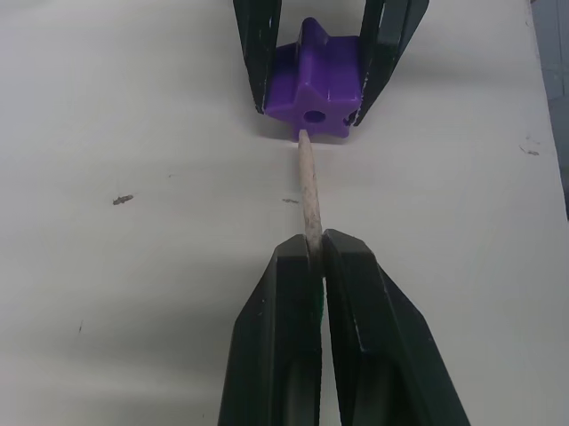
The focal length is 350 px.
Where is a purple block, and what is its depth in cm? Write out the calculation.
Position in the image: (315, 92)
Opposite edges: (307, 132), (326, 34)
Apparent size = sqrt((326 - 307)^2 + (132 - 34)^2) = 100 px
Actual size: about 3.4 cm
Distance = focal length * actual size / apparent size = 350 * 3.4 / 100 = 11.9 cm
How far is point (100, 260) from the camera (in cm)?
11.9
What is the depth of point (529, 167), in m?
0.13
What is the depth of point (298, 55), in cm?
11.8
